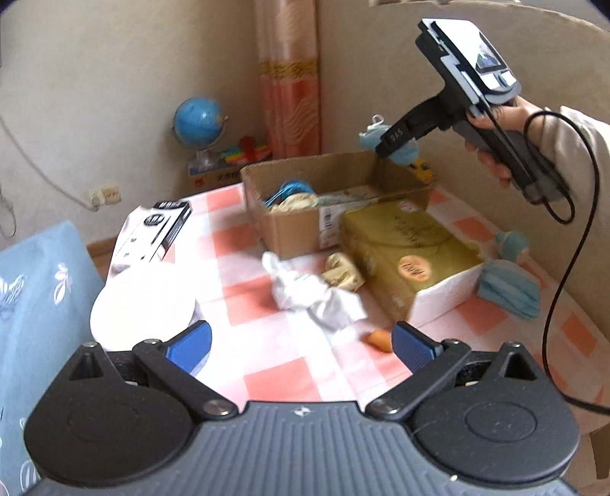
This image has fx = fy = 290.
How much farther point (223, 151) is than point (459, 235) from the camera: 79.2 centimeters.
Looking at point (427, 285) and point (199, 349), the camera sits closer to point (199, 349).
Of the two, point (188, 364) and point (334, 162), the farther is point (334, 162).
